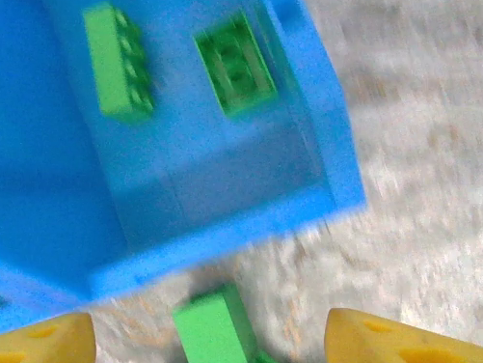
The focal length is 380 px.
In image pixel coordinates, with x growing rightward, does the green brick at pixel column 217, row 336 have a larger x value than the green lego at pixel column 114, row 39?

yes

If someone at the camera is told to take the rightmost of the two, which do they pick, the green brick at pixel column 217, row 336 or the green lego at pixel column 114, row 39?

the green brick

